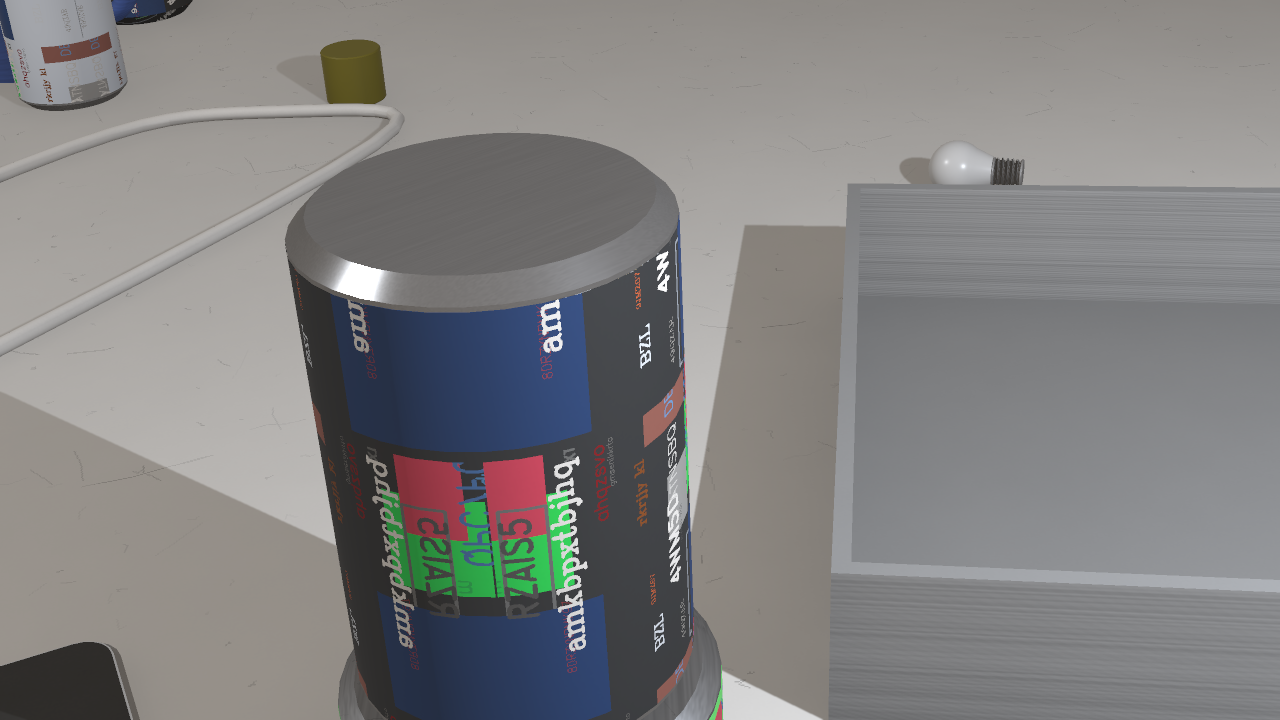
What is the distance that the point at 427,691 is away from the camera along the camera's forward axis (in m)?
0.313

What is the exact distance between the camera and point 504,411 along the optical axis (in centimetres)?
27.7

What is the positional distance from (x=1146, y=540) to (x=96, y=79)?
56.4 cm

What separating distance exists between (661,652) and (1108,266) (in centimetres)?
28.7

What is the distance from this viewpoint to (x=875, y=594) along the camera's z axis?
0.358 m

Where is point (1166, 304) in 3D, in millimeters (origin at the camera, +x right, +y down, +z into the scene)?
(182, -19, 547)

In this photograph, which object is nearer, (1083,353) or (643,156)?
(1083,353)

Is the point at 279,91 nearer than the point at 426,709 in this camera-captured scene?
No

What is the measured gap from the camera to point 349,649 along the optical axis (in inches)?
16.13

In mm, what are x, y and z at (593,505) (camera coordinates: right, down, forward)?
(-9, 27, 293)

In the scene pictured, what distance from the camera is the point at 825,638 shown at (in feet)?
1.329

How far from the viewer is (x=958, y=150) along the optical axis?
24.74 inches

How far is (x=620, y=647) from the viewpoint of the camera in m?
0.312

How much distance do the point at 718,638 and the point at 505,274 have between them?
0.553 feet

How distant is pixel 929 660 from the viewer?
1.198ft

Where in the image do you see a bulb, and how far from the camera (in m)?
(972,166), 0.627 m

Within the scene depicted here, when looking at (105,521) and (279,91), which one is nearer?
(105,521)

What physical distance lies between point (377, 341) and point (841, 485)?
151mm
